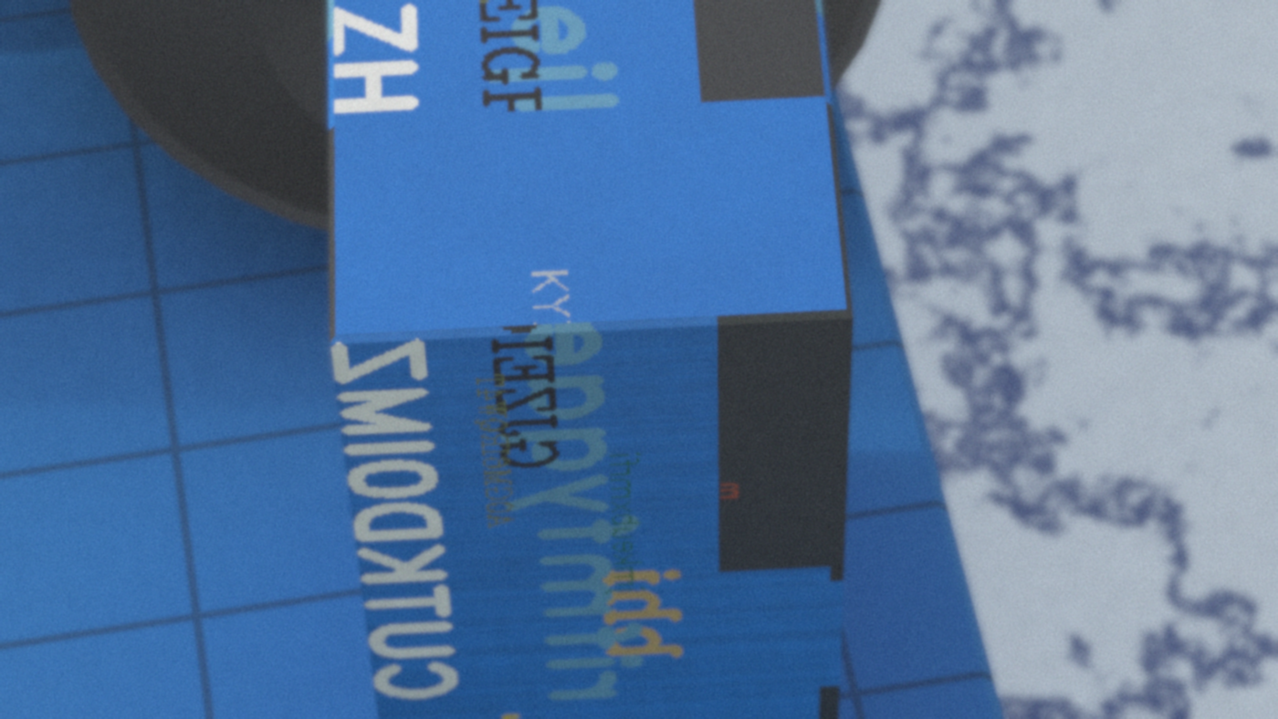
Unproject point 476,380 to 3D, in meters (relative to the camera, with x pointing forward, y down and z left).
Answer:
(0.494, 0.002, 0.019)

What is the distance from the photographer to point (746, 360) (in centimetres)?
49.3

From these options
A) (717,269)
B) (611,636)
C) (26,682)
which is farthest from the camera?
(26,682)

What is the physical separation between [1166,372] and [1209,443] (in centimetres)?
3.8

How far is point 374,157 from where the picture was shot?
503 mm

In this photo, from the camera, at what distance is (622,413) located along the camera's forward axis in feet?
1.642

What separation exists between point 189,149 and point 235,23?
0.148ft

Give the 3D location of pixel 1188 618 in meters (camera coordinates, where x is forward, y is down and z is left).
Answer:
(1.550, 0.097, -0.207)

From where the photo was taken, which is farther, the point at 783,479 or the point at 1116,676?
the point at 1116,676

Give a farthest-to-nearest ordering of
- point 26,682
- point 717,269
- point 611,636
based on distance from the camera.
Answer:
point 26,682, point 611,636, point 717,269

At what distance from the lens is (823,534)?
523 mm

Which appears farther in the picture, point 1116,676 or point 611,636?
point 1116,676

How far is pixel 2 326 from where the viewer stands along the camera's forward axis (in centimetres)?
69.1

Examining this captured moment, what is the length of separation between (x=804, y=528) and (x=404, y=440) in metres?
0.054

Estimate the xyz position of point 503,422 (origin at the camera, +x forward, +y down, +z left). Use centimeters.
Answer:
(50.1, 0.8, 1.6)

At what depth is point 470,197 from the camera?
1.637 ft

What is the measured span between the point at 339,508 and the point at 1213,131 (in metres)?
1.072

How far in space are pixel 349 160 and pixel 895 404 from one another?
194 mm

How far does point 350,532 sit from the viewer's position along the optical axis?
0.665m

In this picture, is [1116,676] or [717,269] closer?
[717,269]

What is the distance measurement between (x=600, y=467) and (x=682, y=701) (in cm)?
5.5

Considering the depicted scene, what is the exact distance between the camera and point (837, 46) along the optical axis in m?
0.697

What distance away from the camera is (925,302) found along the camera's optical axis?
1.643 metres
